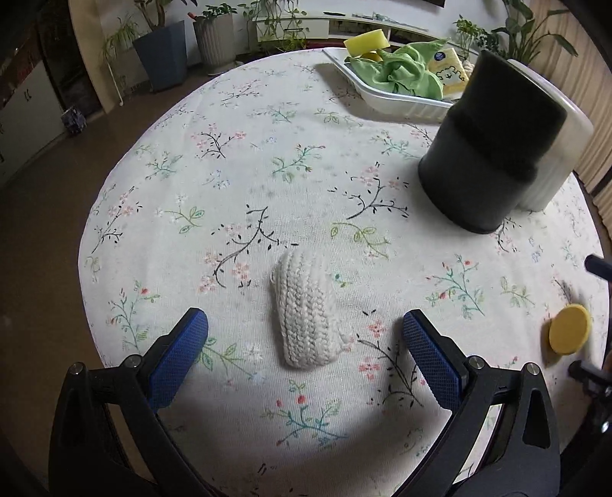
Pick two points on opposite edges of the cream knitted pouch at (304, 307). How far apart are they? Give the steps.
Real size: about 2.8 cm
Endpoints: (277, 312), (337, 303)
Size in pixels = sqrt((337 - 277)^2 + (312 - 303)^2) = 61 px
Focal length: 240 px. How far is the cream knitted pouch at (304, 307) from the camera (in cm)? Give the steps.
Depth = focal length * real size / size in pixels = 240 * 2.8 / 61 = 11.0 cm
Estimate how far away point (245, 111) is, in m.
0.21
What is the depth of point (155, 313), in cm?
10.8
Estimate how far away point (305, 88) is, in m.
0.23
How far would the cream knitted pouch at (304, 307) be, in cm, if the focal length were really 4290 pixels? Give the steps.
Depth = focal length * real size / size in pixels = 4290 * 2.8 / 61 = 196.9 cm
